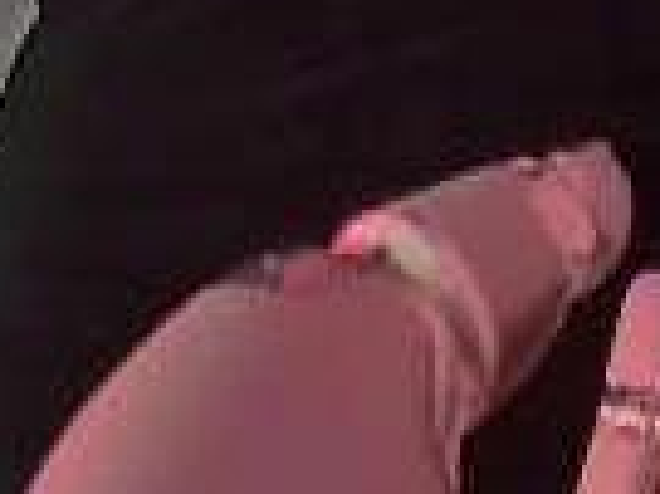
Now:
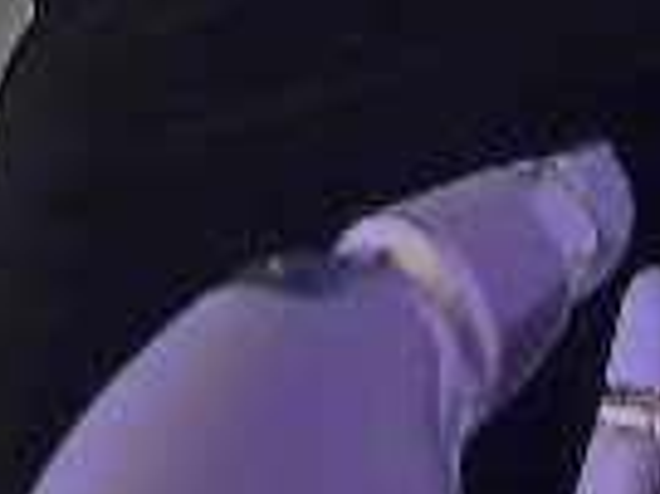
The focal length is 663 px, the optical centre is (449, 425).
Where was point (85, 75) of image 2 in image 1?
[89, 74]
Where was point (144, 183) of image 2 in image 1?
[151, 178]
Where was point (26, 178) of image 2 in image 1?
[33, 179]
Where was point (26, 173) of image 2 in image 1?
[33, 174]
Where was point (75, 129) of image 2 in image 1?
[81, 128]
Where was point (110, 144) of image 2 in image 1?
[115, 141]
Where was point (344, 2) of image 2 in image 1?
out of view
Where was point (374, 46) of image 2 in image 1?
[378, 30]
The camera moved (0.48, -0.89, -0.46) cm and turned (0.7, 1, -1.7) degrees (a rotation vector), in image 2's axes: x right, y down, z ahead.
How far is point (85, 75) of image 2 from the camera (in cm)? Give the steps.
Same point in image 1: (89, 74)
Lens distortion: too large to triangulate
Depth ~ 130.1 cm
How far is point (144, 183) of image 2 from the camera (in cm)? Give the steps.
Same point in image 1: (151, 178)
Lens distortion: too large to triangulate
Depth ~ 111.2 cm
